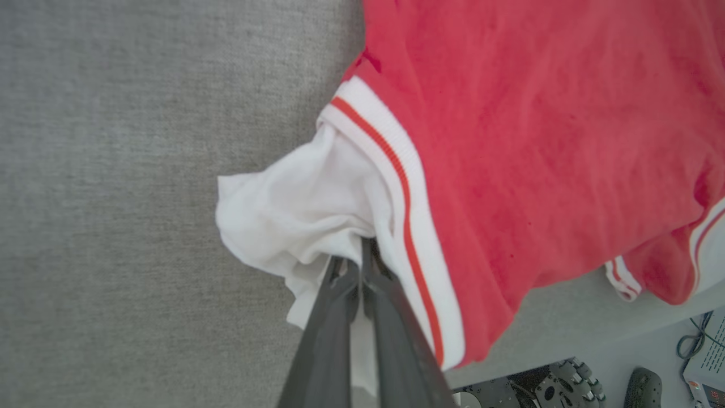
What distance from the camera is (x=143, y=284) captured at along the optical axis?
10.0 centimetres

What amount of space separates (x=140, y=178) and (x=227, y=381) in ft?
0.296

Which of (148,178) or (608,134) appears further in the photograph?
(608,134)

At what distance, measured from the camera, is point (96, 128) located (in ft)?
0.292

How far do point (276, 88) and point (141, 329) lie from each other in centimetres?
10.4

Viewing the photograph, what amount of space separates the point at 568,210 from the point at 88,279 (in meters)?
0.219

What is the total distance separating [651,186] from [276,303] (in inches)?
8.75

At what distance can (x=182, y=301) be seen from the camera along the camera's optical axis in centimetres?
10.4

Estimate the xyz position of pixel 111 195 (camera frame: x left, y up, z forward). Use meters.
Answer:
(0.085, 0.000, 0.093)

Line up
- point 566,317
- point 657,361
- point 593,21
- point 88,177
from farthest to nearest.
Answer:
point 657,361, point 566,317, point 593,21, point 88,177

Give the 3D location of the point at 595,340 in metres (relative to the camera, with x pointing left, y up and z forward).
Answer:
(-0.176, -0.109, 0.199)

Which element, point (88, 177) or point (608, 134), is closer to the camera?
point (88, 177)

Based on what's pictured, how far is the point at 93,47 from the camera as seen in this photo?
0.284 ft

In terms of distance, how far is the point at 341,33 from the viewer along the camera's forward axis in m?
0.106

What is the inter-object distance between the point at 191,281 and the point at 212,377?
4.5 cm

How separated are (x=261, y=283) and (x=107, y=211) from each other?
0.194 feet

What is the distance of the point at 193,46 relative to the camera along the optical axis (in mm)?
94

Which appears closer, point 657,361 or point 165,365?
point 165,365

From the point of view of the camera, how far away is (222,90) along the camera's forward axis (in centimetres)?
9.8

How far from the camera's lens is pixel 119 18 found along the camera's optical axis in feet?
0.288

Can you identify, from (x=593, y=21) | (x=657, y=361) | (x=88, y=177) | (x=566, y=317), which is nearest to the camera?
(x=88, y=177)

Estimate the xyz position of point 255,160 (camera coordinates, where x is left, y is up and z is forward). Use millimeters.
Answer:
(39, 13, 103)

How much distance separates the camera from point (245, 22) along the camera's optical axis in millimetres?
98
